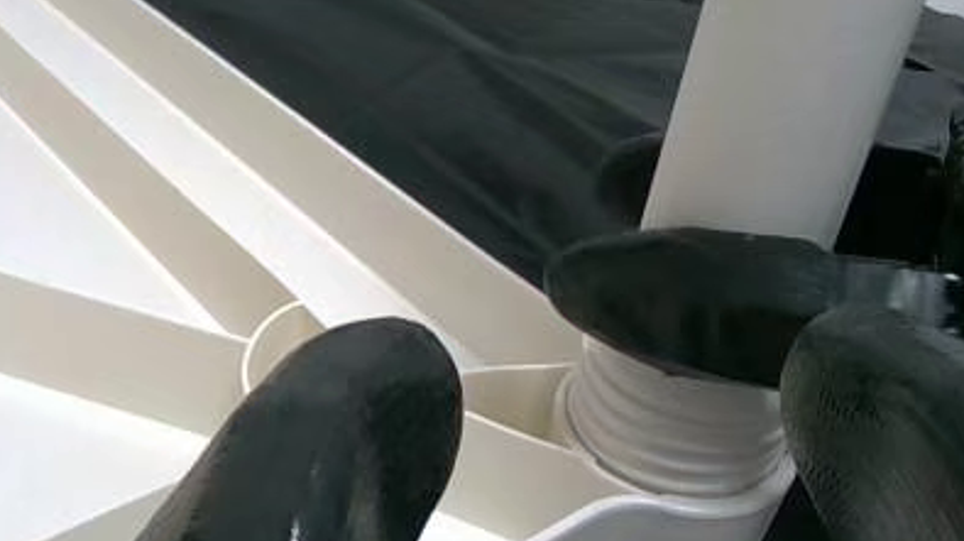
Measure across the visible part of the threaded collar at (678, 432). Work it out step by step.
Real span ≈ 4.4 cm
Endpoints: (559, 396), (777, 462)
Span in pixels = √((777 − 559)² + (462 − 396)²) = 228 px
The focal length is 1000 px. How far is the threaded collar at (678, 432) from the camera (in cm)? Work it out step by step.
Distance = focal length × real span / span in pixels = 1000 × 4.4 / 228 = 19.3 cm
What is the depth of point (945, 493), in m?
0.070
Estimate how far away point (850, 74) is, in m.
0.154
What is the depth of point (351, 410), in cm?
7.6
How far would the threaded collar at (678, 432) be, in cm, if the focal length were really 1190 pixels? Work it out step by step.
Distance = focal length × real span / span in pixels = 1190 × 4.4 / 228 = 23.0 cm
